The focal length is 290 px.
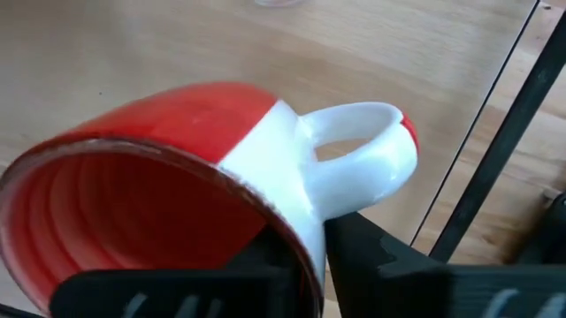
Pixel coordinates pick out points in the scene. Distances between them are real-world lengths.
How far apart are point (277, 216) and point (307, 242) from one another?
0.011m

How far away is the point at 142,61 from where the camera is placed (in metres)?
0.167

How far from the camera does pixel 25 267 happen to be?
9.4 cm

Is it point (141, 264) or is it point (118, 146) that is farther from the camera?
point (141, 264)

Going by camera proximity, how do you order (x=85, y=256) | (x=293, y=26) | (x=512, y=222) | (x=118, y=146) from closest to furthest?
1. (x=118, y=146)
2. (x=85, y=256)
3. (x=293, y=26)
4. (x=512, y=222)

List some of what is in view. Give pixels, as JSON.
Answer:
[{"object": "white handle", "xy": [363, 150]}]

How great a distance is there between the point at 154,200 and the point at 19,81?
0.447 feet

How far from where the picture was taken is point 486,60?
0.156 m

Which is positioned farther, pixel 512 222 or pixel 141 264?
pixel 512 222

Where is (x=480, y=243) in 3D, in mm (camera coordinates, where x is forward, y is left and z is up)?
(353, -238, -105)

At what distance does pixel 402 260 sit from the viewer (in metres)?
0.061

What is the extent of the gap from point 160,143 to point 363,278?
0.180 feet

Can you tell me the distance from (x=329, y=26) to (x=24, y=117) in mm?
198

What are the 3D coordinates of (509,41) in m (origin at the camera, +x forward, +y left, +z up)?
(0.152, -0.119, 0.064)

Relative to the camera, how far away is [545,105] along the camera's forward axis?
297 mm

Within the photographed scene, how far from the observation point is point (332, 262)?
89 mm

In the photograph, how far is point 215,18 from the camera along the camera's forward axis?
0.514 feet

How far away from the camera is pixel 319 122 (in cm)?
10.6
